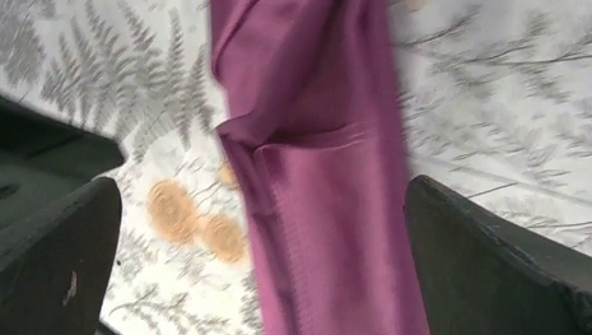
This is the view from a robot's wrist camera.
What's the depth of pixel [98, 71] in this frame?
13.2 inches
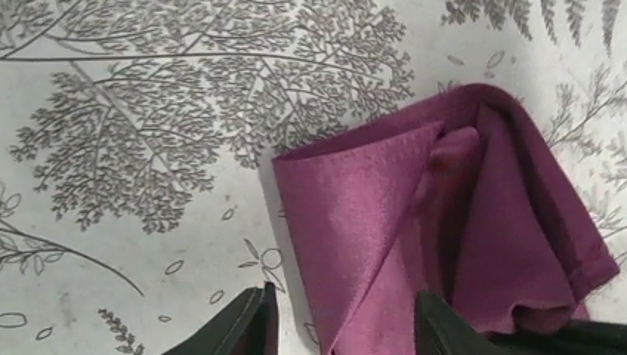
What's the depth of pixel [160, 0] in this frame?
7.0 inches
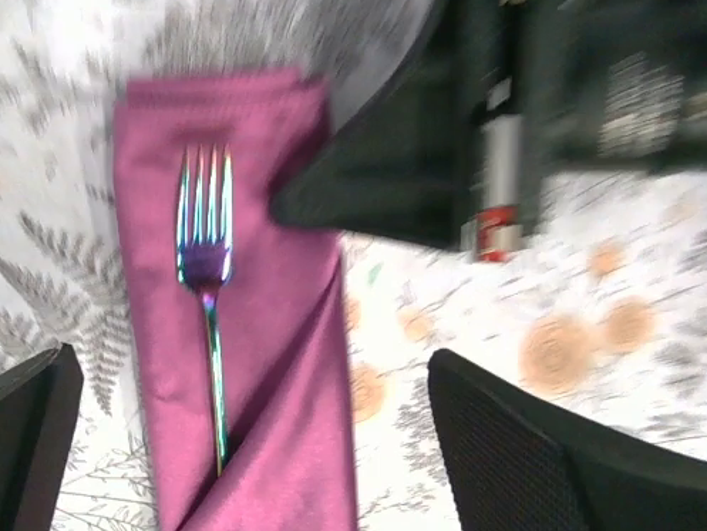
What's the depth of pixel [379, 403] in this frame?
11.5 inches
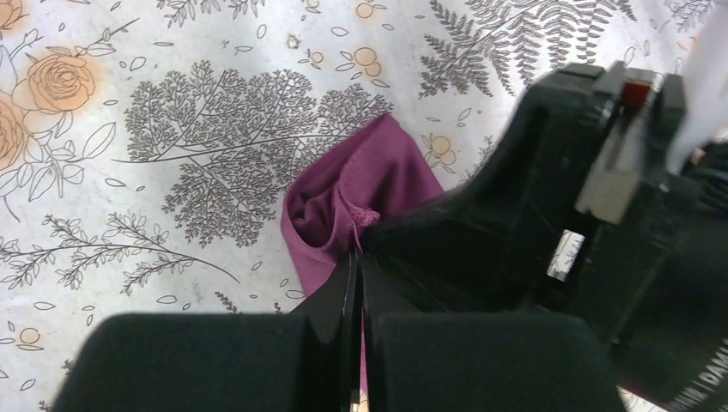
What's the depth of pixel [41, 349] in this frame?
6.4 inches
